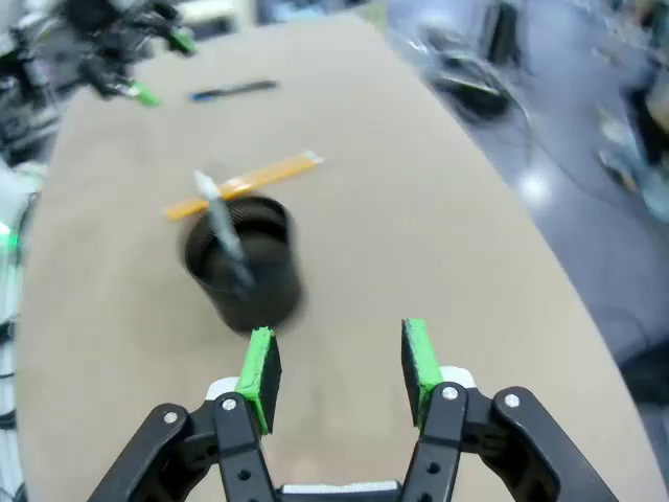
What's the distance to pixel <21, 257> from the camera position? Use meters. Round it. 0.53m.
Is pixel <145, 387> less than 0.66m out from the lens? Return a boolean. True
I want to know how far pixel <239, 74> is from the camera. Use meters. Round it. 0.54m.
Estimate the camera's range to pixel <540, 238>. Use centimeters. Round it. 37cm.
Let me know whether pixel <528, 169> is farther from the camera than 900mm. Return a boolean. True
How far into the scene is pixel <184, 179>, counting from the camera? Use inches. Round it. 17in.
